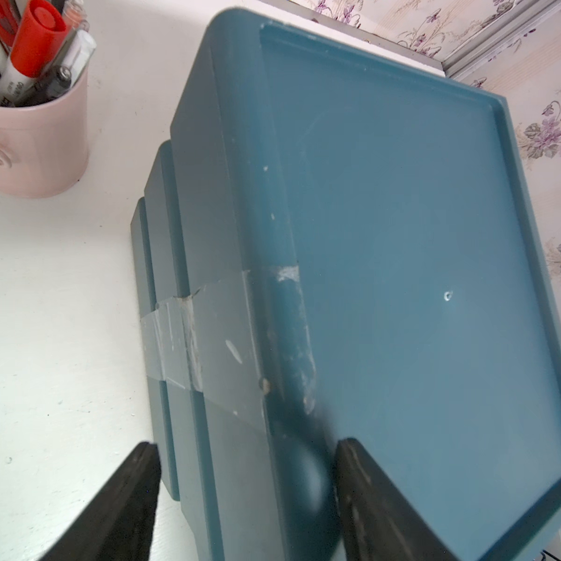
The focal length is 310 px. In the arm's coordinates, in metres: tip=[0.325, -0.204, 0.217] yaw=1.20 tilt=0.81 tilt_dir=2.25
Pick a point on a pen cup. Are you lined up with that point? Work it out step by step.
Pen cup: at (22, 148)
Going straight down, the gripper lands at: (248, 454)
Gap right in the image: about -0.091 m
Gap up in the image: about 0.147 m
Image right, in the arm's axes = (cos(yaw), sin(yaw)) = (cos(1.20), sin(1.20)) = (0.362, 0.932)
Image up, in the arm's axes = (-sin(yaw), cos(yaw)) = (-0.932, 0.362)
Move = gap right * image right + gap up * image up = -0.091 * (0.362, 0.932) + 0.147 * (-0.932, 0.362) = (-0.170, -0.032) m
New position = tip + move = (0.325, -0.204) + (-0.170, -0.032) = (0.155, -0.236) m
Distance to move = sqrt((-0.170)^2 + (-0.032)^2) = 0.173 m
Lined up (within 0.02 m)? 0.173 >= 0.02, so no
